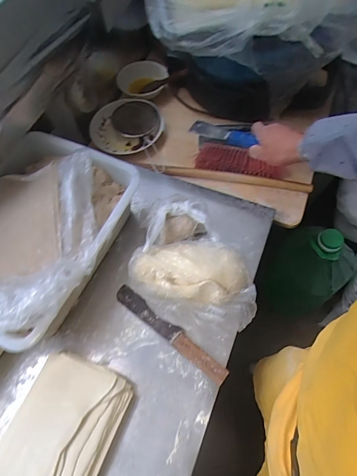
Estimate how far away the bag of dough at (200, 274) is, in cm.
61.5
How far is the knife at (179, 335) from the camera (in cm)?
59.2
